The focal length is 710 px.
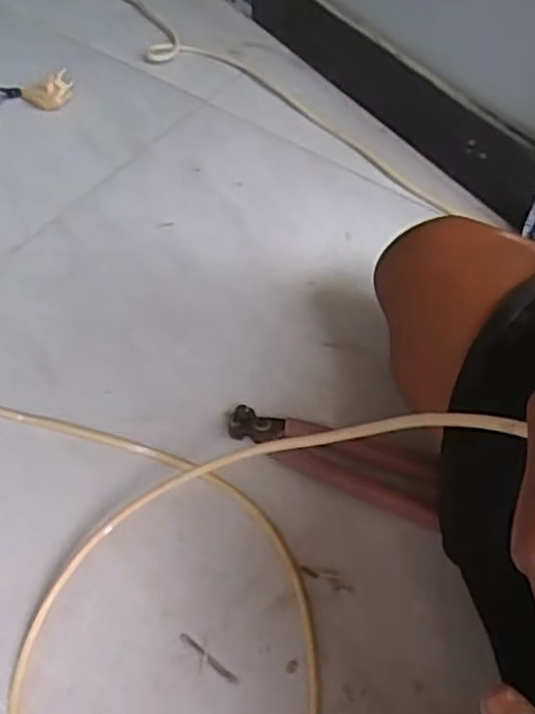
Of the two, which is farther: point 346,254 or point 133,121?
point 133,121

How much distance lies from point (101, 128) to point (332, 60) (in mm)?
284

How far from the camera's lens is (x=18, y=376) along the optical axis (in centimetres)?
63.1

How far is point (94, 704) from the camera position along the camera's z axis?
47.5cm

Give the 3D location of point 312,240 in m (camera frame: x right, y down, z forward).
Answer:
(0.045, -0.116, 0.715)

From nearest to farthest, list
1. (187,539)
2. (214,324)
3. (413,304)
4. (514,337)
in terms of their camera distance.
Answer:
(514,337), (413,304), (187,539), (214,324)

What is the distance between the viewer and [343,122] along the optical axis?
821 mm

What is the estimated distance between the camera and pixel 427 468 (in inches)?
21.58

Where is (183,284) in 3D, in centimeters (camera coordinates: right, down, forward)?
(-8.2, -7.0, 69.4)

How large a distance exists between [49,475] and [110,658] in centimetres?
15.3

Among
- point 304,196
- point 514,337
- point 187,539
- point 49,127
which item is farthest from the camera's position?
point 49,127

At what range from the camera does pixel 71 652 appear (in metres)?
0.494

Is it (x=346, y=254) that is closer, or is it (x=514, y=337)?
(x=514, y=337)

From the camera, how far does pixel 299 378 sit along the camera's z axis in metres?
0.621

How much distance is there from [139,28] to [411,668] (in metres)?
0.845

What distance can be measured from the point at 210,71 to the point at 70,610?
2.165 feet

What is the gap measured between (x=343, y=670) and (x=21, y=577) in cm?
24.3

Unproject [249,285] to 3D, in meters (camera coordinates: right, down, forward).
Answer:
(-0.018, -0.069, 0.693)

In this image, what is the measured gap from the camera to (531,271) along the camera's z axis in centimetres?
45.8

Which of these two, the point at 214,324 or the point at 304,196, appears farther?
the point at 304,196

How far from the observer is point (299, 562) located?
527 millimetres

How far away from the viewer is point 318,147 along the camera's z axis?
0.801 meters

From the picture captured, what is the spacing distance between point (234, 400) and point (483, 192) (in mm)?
339
